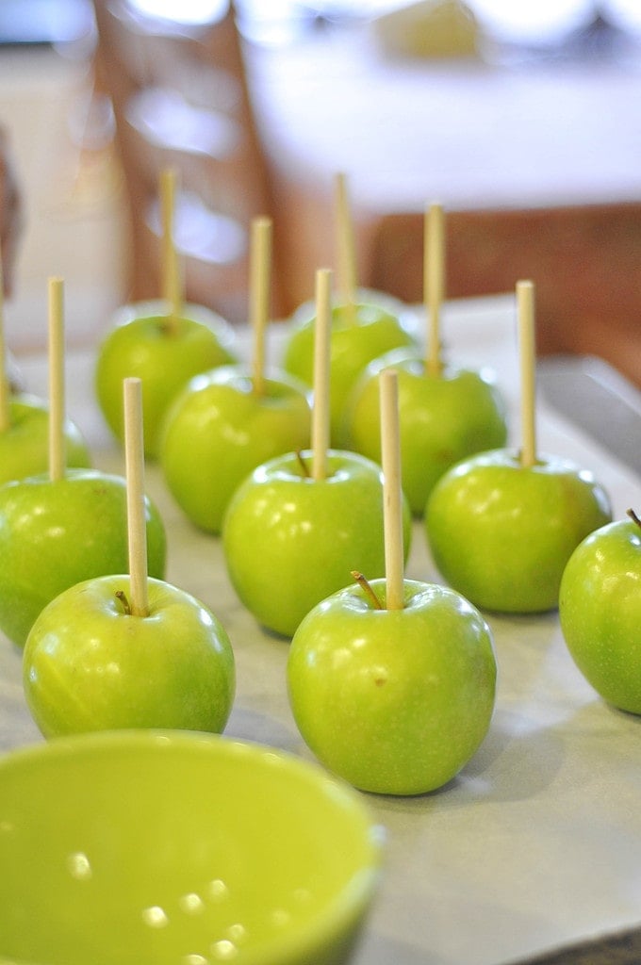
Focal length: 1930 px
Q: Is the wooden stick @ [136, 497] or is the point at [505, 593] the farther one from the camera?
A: point at [505, 593]
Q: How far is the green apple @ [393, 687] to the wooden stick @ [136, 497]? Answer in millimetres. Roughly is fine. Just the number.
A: 115
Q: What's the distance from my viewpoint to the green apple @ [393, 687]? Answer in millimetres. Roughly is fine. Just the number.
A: 691
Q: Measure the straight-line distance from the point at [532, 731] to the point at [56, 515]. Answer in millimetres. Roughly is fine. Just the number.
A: 216
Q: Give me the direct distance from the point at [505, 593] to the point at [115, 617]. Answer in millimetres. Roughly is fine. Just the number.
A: 210
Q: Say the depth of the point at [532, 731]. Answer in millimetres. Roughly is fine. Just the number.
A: 763
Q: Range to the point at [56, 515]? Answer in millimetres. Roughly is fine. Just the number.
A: 805
